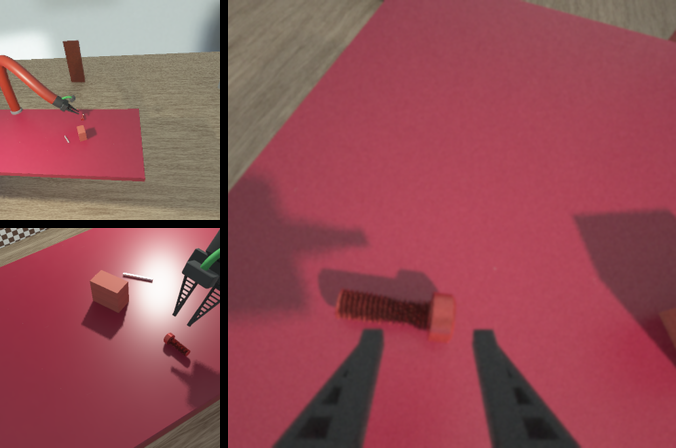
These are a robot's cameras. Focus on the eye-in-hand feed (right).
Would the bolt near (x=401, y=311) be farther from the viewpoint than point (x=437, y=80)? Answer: no
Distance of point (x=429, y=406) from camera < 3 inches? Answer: no
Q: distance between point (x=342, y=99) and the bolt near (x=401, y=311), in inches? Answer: roughly 7.4 inches
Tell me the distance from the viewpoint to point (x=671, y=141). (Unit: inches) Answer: roughly 11.2 inches
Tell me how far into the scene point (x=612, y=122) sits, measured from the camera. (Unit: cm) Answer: roughly 28.3 centimetres
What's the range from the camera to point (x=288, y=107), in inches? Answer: roughly 48.8 inches
